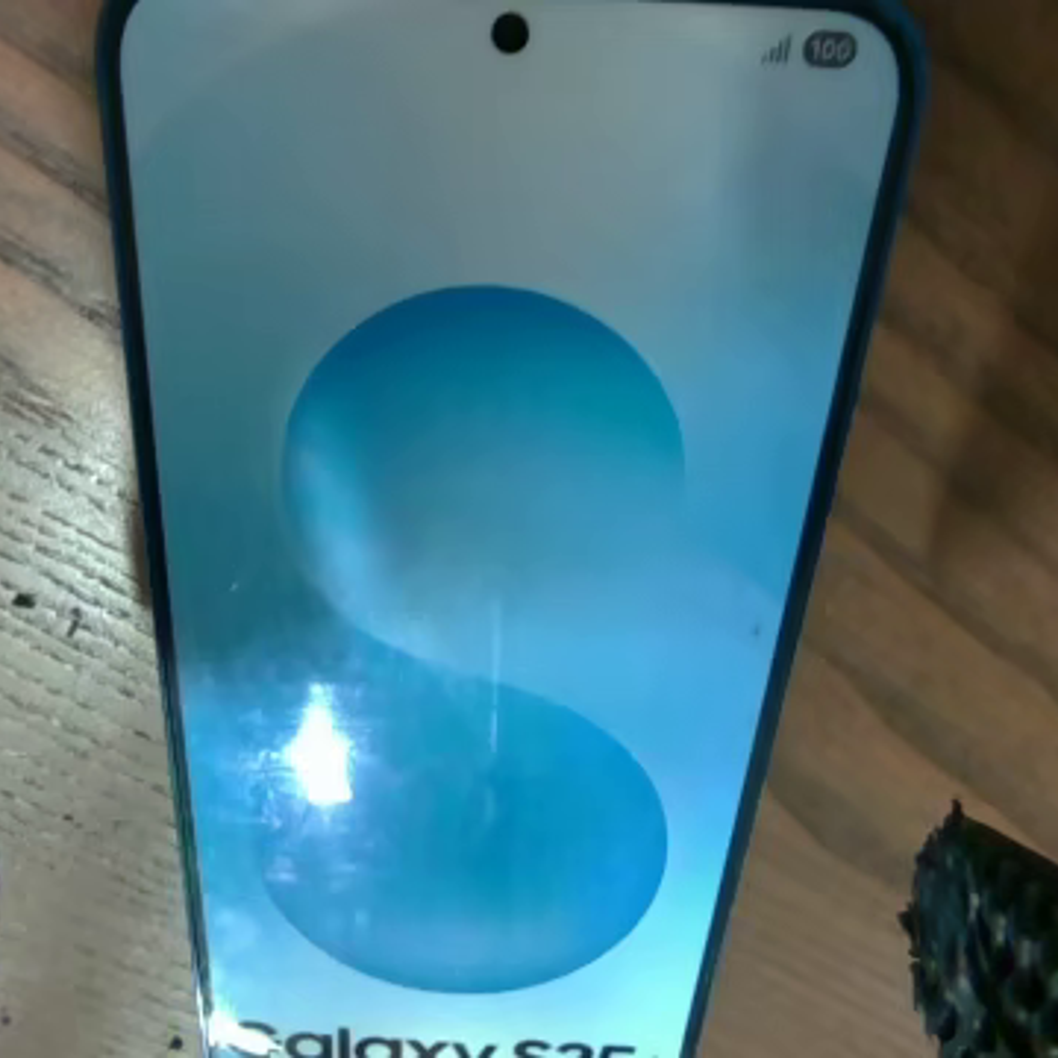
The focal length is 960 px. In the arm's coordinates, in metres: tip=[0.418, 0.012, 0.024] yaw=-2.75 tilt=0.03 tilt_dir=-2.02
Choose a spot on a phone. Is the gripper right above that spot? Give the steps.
Phone: at (504, 224)
Going straight down, the gripper lands at: (444, 716)
Error right in the picture ~ 0.006 m
Error up in the picture ~ 0.058 m
Picture right, in the arm's axes = (cos(yaw), sin(yaw)) = (cos(-2.75), sin(-2.75)) = (-0.924, -0.382)
Picture up, in the arm's axes = (-sin(yaw), cos(yaw)) = (0.382, -0.924)
Move = error right * picture right + error up * picture up = 0.006 * (-0.924, -0.382) + 0.058 * (0.382, -0.924) = (0.017, -0.056) m
Goal = tip + move = (0.418, 0.012) + (0.017, -0.056) = (0.435, -0.044) m
Distance to move = sqrt(0.017**2 + (-0.056)**2) = 0.059 m
Lined up (within 0.02 m)? 0.059 >= 0.02, so no
